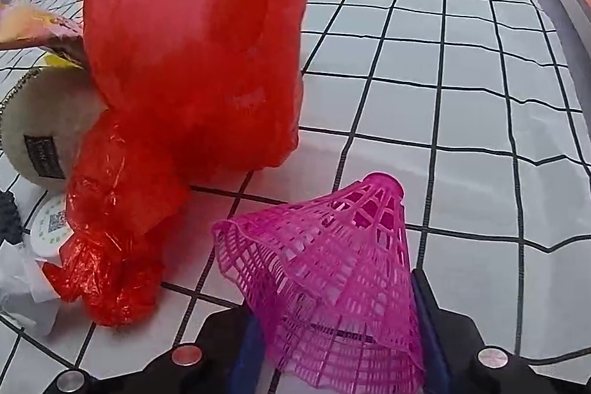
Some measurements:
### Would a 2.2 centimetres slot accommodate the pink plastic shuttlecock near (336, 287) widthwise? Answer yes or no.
No.

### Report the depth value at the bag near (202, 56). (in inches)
3.5

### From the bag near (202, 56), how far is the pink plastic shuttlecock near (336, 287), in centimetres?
7.0

